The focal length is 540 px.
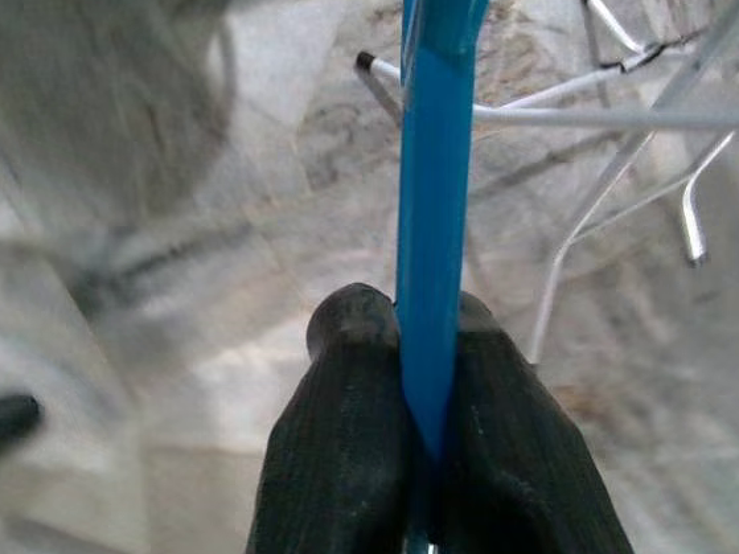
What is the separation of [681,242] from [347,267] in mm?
733

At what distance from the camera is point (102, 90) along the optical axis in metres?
0.756

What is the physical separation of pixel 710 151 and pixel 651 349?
0.377 metres

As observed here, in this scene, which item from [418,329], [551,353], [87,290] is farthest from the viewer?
[551,353]

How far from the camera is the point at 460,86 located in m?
0.061

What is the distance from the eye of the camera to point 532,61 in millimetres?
1045

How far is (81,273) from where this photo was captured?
0.710 meters

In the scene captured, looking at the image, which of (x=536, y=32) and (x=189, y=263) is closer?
(x=189, y=263)

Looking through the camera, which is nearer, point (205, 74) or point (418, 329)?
point (418, 329)

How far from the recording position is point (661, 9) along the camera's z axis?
1213 mm

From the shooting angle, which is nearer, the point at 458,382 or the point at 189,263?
the point at 458,382

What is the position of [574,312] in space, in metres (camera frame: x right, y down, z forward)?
(0.374, 0.066, 0.979)

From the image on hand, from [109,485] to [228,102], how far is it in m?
0.568

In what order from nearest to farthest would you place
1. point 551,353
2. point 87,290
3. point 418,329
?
1. point 418,329
2. point 87,290
3. point 551,353

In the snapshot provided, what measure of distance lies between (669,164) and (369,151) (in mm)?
685

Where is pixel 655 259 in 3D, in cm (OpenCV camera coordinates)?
(57.1, -3.4, 107.3)

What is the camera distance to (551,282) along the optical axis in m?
0.855

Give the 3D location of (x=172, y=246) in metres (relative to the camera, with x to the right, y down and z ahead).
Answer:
(-0.280, -0.043, 0.754)

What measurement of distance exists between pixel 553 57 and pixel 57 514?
1133 mm

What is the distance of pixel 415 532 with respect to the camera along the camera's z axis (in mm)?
66

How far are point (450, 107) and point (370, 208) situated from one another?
81.6 centimetres

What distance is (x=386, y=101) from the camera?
91.1 centimetres

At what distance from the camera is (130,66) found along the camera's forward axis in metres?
0.775
